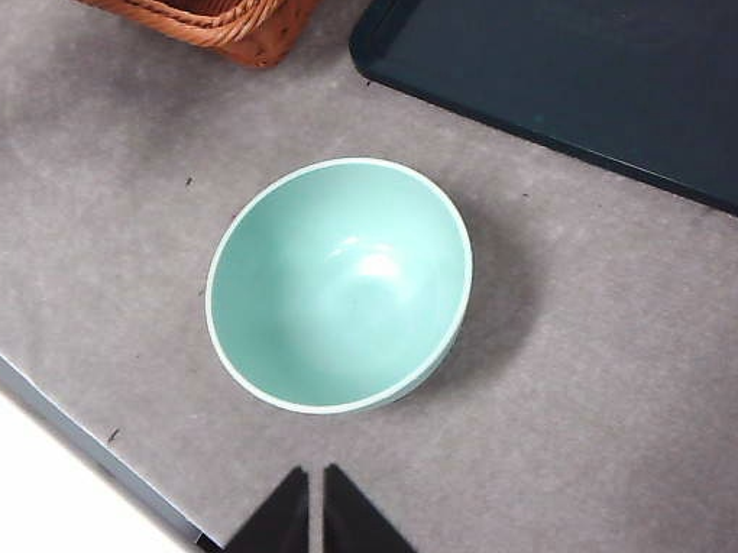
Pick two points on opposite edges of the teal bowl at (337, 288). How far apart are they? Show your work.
True span ≈ 11.4 cm
Edges: (207, 285), (469, 285)
Span in pixels = 469 - 207 = 262 px
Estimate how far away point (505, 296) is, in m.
0.312
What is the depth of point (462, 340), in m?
0.312
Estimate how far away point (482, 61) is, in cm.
35.5
